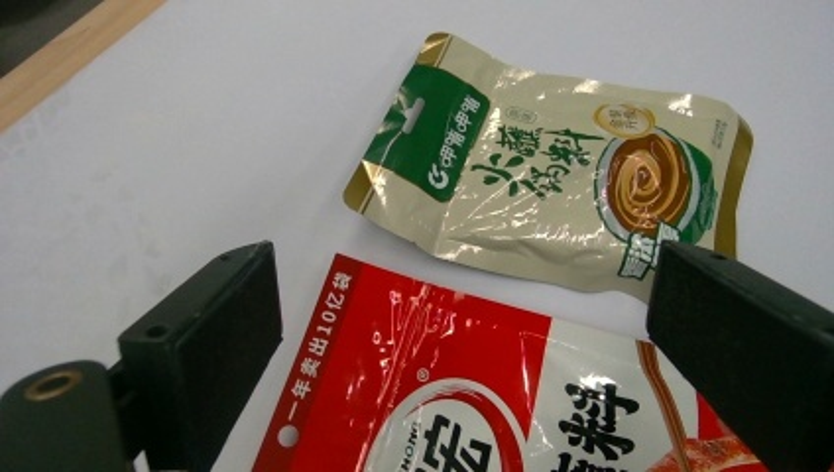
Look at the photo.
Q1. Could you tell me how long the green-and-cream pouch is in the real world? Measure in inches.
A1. 6.9 inches

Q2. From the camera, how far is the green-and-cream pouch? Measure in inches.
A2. 8.2 inches

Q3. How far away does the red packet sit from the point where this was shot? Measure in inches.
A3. 7.1 inches

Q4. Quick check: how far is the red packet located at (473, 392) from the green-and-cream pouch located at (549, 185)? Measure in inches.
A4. 4.0 inches

